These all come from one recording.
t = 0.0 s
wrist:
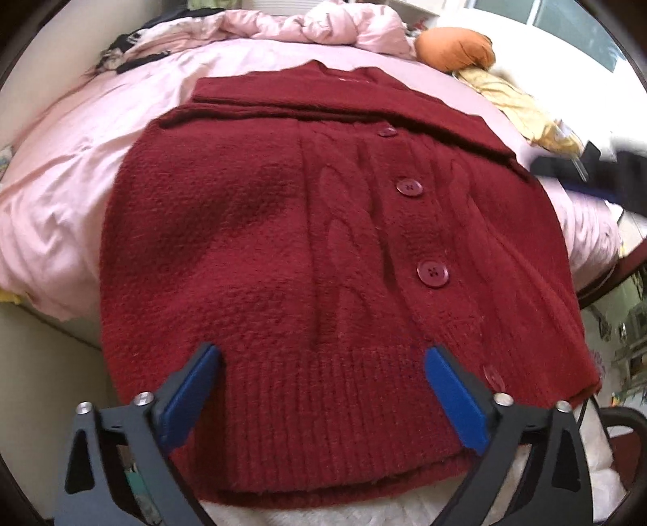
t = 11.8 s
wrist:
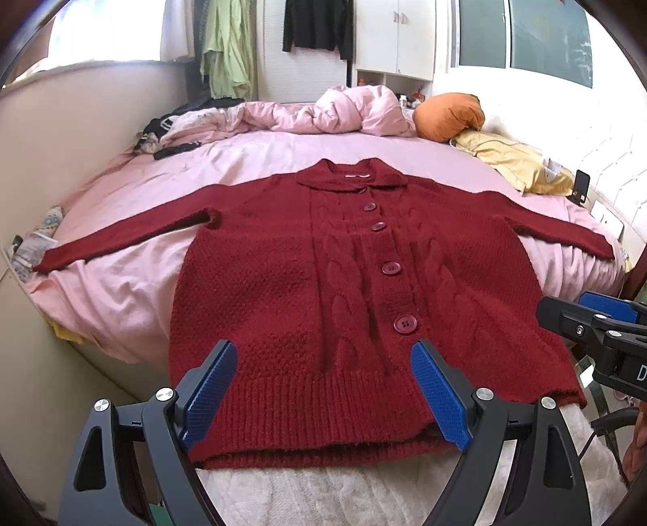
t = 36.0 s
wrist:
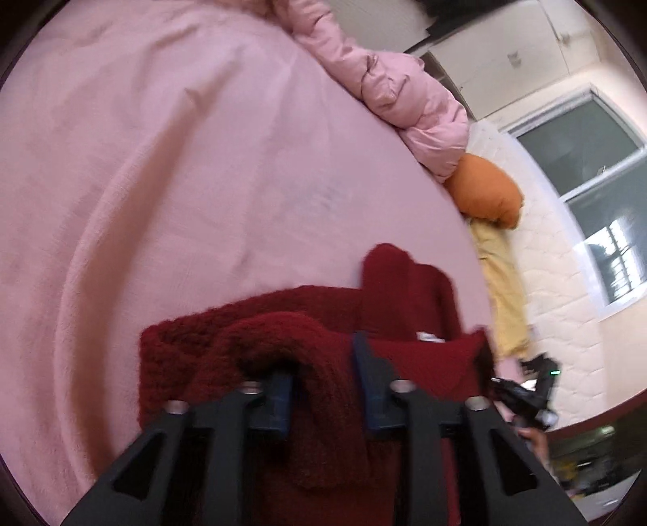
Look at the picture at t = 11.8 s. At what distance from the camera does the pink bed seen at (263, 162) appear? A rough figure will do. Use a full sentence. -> In camera coordinates, the pink bed seen at (263, 162) has a depth of 0.66 m.
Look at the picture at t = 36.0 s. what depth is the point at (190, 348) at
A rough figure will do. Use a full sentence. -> Looking through the camera, the point at (190, 348) is about 0.09 m away.
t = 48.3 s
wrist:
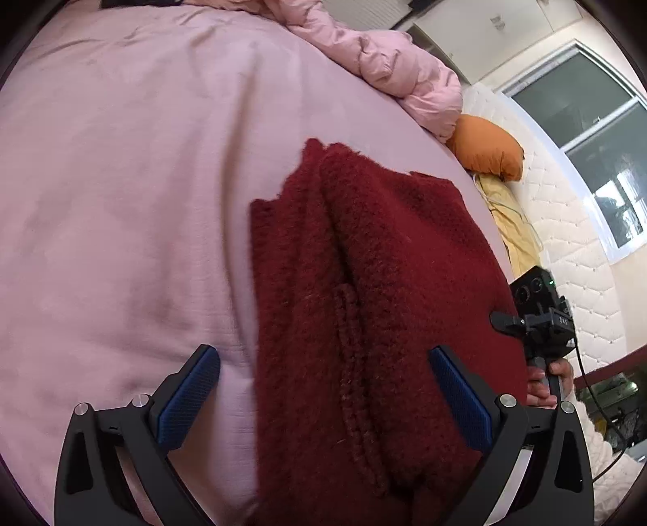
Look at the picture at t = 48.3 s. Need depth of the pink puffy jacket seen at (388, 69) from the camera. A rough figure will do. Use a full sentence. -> The pink puffy jacket seen at (388, 69) lies at roughly 0.53 m from the camera.
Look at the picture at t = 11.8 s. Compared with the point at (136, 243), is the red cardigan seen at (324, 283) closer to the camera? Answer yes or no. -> Yes
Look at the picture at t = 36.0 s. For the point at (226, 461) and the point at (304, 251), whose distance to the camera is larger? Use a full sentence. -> From the camera's viewpoint, the farther of the point at (226, 461) and the point at (304, 251) is the point at (304, 251).
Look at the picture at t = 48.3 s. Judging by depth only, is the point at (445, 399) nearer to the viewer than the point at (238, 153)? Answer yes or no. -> Yes
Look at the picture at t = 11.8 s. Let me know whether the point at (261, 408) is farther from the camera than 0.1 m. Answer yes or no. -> Yes
